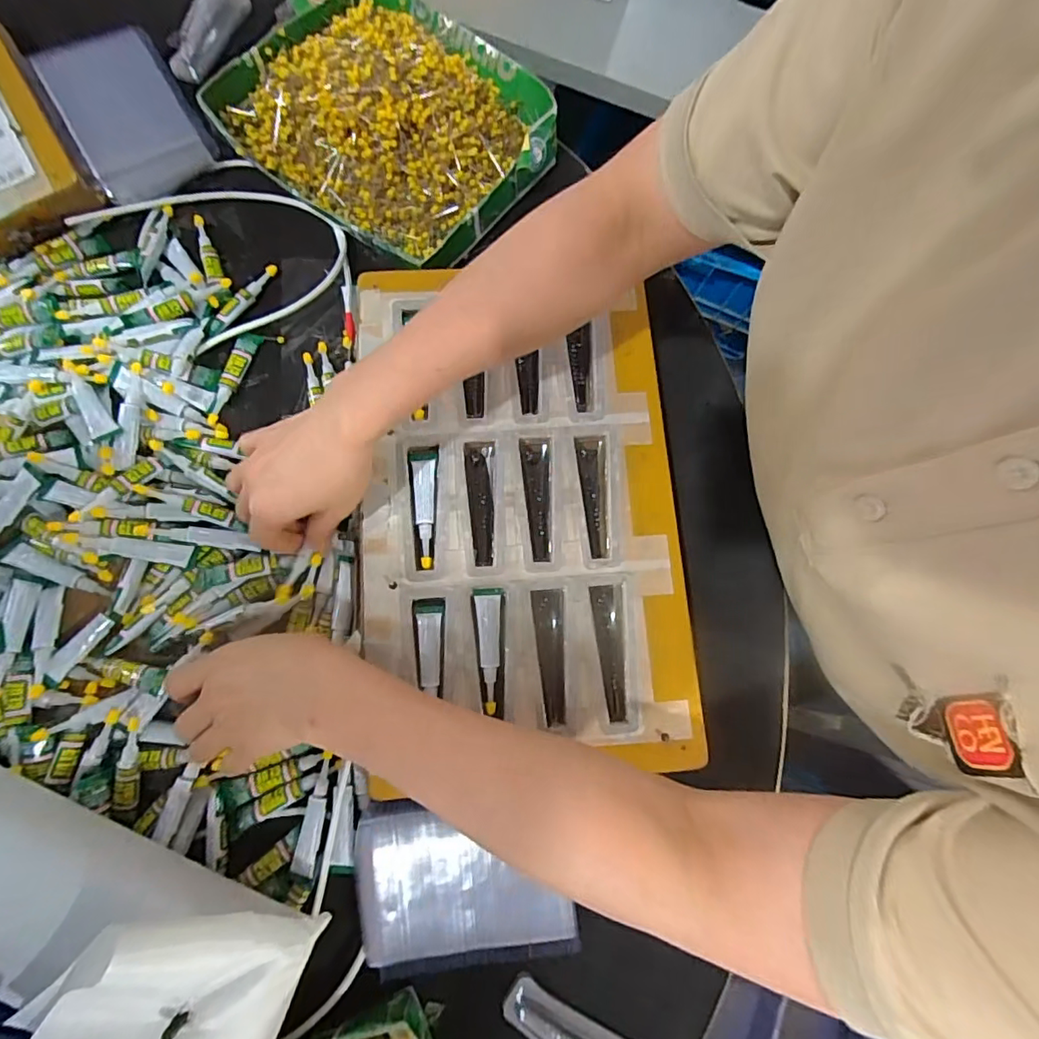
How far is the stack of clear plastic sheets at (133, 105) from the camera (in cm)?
46.2
